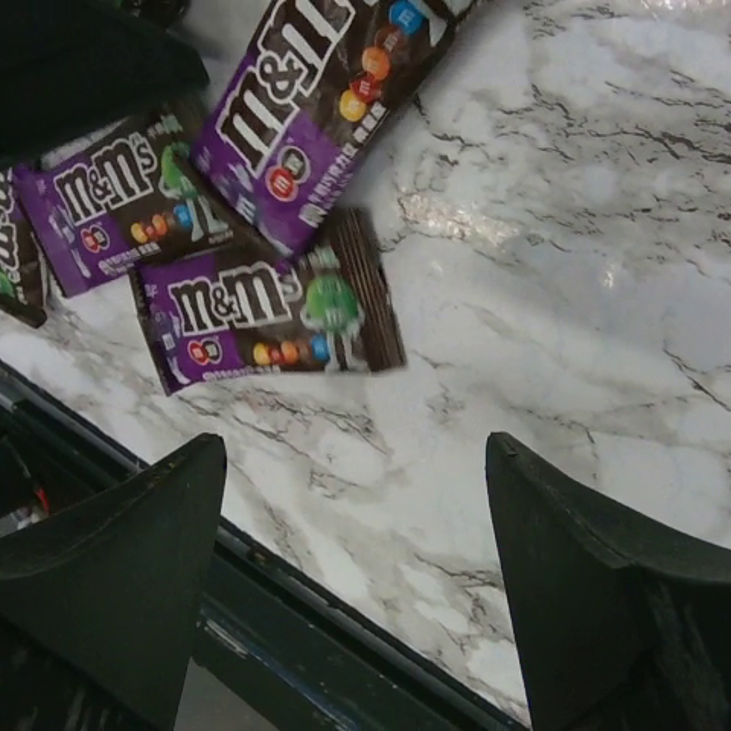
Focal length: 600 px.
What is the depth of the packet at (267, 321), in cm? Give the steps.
True size ≈ 5.4 cm
Endpoints: (245, 241), (282, 372)
Size in the image = √((282 − 245)² + (372 − 241)²) = 136 px
Depth = focal length × true size ÷ size in the image = 600 × 5.4 ÷ 136 = 23.8 cm
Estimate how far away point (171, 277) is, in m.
0.262
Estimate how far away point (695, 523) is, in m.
0.192
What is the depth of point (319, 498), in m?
0.290
